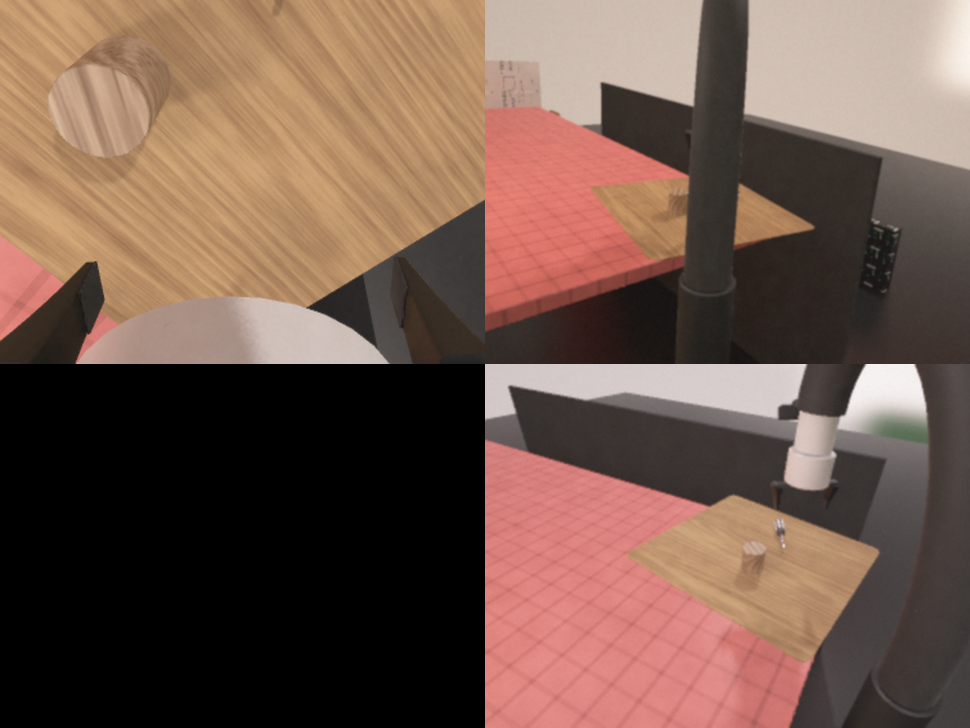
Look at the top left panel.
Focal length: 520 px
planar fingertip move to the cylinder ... left by 64 mm and up by 28 mm
